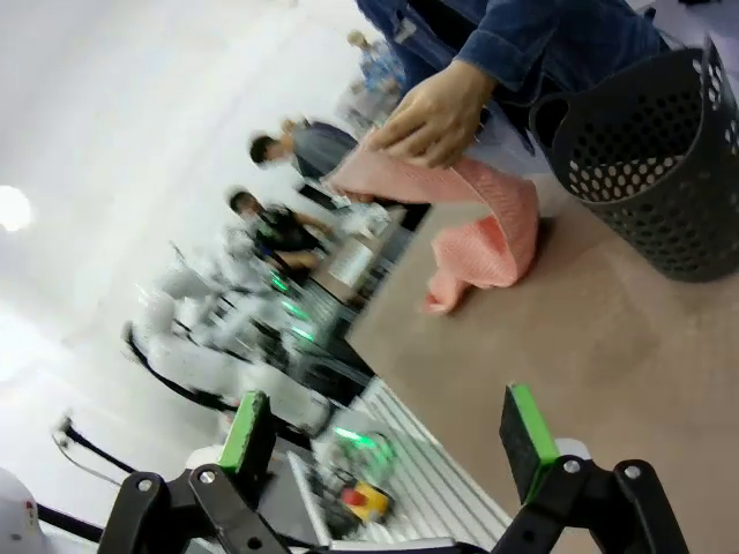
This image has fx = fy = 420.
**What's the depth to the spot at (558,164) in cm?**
44.9 cm

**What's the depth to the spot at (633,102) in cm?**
43.7 cm

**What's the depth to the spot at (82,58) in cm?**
292.4 cm

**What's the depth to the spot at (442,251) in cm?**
82.2 cm

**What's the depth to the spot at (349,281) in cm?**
225.3 cm

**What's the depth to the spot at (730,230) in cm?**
31.3 cm

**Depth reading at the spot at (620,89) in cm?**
43.4 cm

